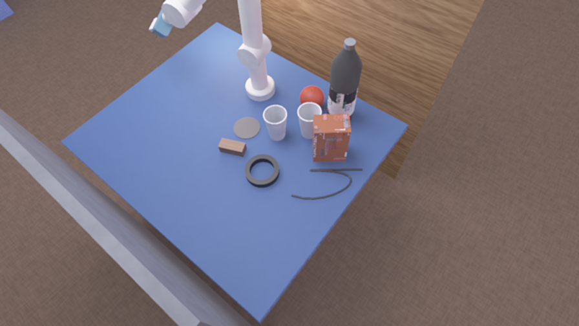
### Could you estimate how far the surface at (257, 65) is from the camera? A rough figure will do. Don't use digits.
one thousand fifty millimetres

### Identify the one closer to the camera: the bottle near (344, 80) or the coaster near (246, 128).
the bottle

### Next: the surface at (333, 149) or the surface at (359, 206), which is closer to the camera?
the surface at (333, 149)

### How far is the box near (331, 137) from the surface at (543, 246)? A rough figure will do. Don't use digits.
one thousand three hundred seventy-nine millimetres

